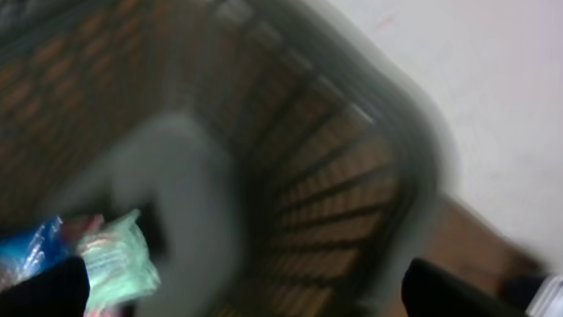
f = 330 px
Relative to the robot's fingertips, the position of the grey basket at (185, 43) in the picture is higher.
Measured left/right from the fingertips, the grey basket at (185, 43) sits 2.5 inches left.
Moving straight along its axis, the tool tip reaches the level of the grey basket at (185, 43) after 12.0 inches.
